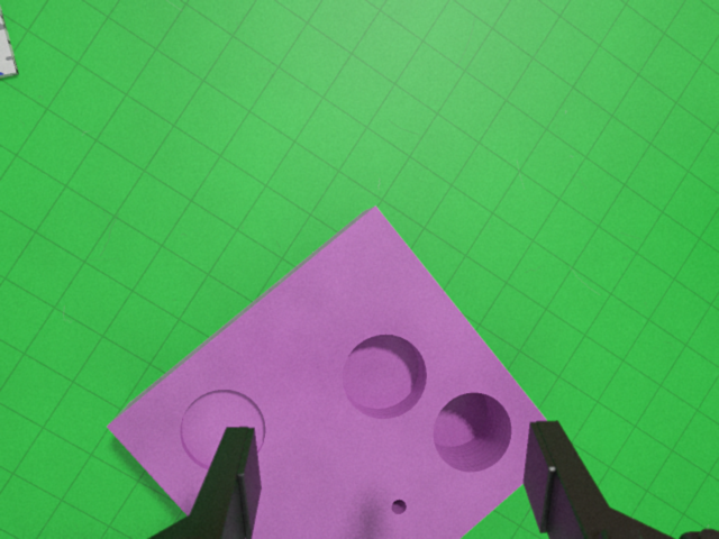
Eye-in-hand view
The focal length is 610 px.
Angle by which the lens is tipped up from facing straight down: 7 degrees
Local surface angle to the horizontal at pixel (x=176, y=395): 0 degrees
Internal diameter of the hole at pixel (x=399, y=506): 6 mm
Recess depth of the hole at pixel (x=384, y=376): 15 mm
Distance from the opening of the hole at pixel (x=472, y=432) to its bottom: 32 mm
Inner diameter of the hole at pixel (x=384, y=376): 35 mm
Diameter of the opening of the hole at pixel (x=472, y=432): 33 mm
